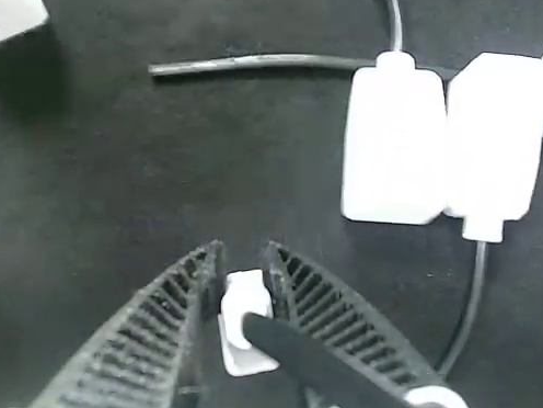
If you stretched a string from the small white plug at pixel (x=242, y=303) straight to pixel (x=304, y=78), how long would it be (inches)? Looks like 3.8 inches.
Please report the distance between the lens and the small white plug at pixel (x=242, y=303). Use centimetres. Estimated at 11.7 centimetres.
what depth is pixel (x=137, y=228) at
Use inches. It's 6.8 inches away.
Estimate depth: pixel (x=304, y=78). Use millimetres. It's about 181 millimetres away.
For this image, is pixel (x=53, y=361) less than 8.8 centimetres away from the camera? No
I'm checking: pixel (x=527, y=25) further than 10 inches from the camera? No
